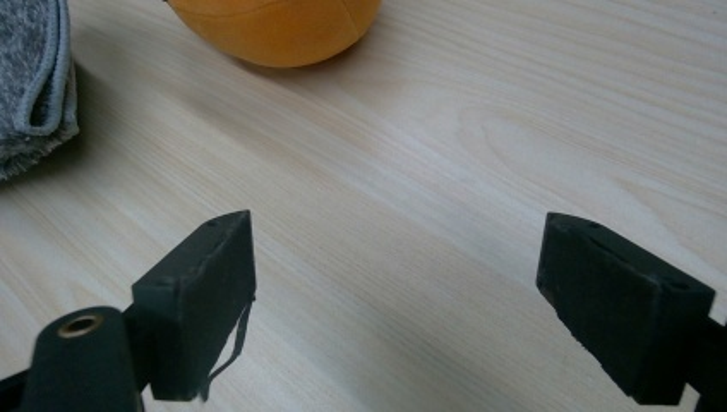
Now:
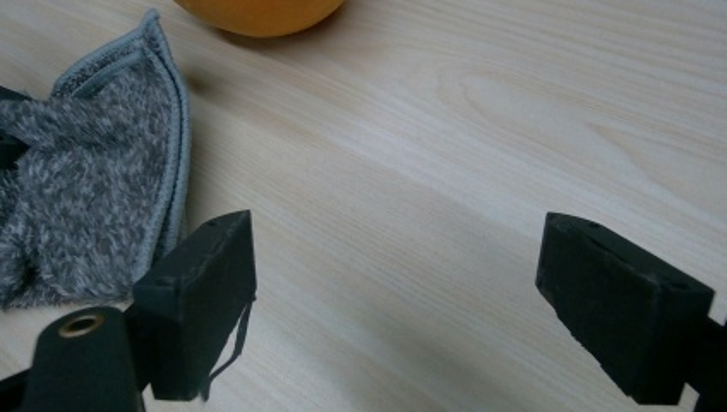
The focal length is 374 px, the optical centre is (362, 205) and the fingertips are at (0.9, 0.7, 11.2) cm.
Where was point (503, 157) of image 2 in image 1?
[525, 211]
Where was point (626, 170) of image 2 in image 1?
[657, 234]
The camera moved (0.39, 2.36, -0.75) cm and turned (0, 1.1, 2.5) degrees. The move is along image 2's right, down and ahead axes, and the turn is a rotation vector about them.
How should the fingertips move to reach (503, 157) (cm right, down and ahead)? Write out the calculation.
Same point in image 1: (525, 211)
Lens distortion: small
Corrected for the turn = (525, 211) rotated by (0, -1.1, -2.5) degrees = (517, 204)
Shift in y = 204 - 157 = 47 px
Pixels from centre = 204 - 205 = -1 px
Depth = (focal length * move down - pixels from centre * move ahead) / shift = (374 * 2.36 - (-1) * (-0.75)) / 47 = (882.64 - 0.75) / 47 = 881.89 / 47 = 18.8 cm
Right of the camera = (x - centre x) * depth / focal length = (503 - 362) * 18.8 / 374 = 7.1 cm
Down from the camera = (y - centre y) * depth / focal length = (157 - 205) * 18.8 / 374 = -2.4 cm
Offset = (right, down, depth) - fingertips = (7.1, -2.4, 18.8) - (0.9, 0.7, 11.2) = (6.2, -3.1, 7.6) cm
If I closed now, would that point be between the fingertips? no
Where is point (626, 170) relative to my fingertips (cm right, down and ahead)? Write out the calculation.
Same point in image 1: (657, 234)
Lens distortion: small
Corrected for the turn = (657, 234) rotated by (0, -1.1, -2.5) degrees = (646, 221)
Shift in y = 221 - 170 = 51 px
Pixels from centre = 221 - 205 = 16 px
Depth = (focal length * move down - pixels from centre * move ahead) / shift = (374 * 2.36 - 16 * (-0.75)) / 51 = (882.64 - (-12)) / 51 = 894.64 / 51 = 17.5 cm
Right of the camera ≈ 12.5 cm
Down from the camera ≈ -1.6 cm
Offset = (right, down, depth) - fingertips = (12.5, -1.6, 17.5) - (0.9, 0.7, 11.2) = (11.6, -2.3, 6.3) cm
If I closed now, would that point be between the fingertips? no
